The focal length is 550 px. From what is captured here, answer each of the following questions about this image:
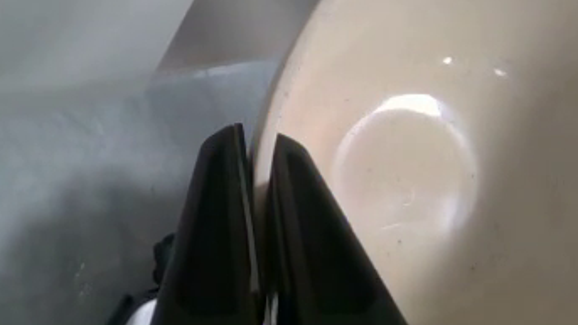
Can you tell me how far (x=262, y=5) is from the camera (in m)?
0.726

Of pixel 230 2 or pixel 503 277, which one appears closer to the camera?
pixel 503 277

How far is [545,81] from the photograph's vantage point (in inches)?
6.95

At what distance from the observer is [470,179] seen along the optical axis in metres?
0.185

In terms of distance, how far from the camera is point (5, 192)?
662mm

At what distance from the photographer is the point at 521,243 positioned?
185 mm

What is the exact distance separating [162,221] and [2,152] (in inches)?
9.13

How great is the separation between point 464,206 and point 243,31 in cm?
57.6

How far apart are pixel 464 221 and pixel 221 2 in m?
0.578

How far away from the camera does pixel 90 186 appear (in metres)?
0.709

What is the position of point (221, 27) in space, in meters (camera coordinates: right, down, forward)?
(-0.089, -0.173, 0.702)

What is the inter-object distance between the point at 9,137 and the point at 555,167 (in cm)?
65.7

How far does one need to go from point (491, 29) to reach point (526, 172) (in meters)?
0.048

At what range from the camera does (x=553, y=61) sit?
17.3 cm

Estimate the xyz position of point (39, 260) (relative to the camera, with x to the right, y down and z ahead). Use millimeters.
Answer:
(-328, 128, 679)

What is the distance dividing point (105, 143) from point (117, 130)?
25mm

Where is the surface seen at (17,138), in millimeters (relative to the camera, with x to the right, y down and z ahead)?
(-352, -31, 670)

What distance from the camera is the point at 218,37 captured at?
700 millimetres

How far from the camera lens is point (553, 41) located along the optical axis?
17.0cm
